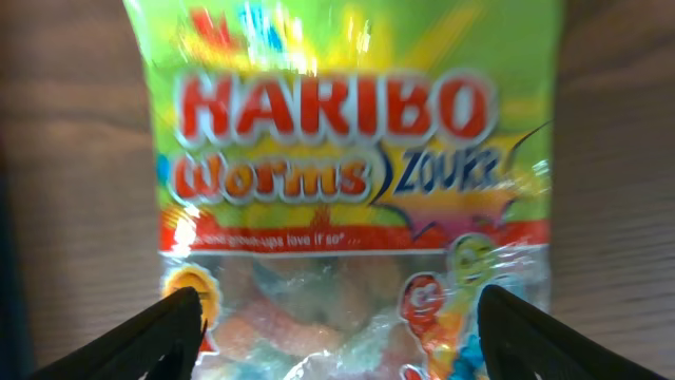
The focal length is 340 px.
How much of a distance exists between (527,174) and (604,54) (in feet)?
0.174

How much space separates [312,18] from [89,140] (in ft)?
0.321

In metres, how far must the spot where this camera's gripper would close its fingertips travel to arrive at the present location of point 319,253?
0.030

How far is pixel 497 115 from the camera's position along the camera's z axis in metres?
0.126

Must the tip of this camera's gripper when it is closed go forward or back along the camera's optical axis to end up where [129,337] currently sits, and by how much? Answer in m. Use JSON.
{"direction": "back", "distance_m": 0.028}

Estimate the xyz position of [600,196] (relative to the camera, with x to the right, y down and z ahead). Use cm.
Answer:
(10.0, 0.3, 12.8)

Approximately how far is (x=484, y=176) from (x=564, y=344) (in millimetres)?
74

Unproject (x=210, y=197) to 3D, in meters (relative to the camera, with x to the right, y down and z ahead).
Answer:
(-0.044, 0.003, 0.122)

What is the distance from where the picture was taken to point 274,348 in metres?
0.123

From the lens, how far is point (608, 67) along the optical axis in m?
0.126

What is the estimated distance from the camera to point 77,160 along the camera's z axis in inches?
5.21

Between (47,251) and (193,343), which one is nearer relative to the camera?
(193,343)

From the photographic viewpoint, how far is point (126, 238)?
13.3cm

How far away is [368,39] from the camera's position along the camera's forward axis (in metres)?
0.123

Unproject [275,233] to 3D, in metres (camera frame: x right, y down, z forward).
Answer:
(-0.021, 0.016, 0.122)

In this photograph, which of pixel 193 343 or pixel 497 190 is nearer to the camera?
pixel 193 343

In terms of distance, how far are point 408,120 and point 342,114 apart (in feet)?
0.079

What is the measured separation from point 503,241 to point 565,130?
0.048m

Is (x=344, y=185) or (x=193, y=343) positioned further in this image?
(x=344, y=185)

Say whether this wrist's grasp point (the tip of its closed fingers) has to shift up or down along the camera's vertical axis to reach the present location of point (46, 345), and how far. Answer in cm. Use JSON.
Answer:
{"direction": "down", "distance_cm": 2.8}

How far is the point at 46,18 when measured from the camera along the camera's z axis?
13.1cm

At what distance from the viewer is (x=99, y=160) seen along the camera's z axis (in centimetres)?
13.2

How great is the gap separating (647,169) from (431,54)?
0.301 feet

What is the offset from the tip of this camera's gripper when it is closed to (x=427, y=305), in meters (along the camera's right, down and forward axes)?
(0.034, 0.007, 0.028)

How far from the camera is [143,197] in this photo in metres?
0.132
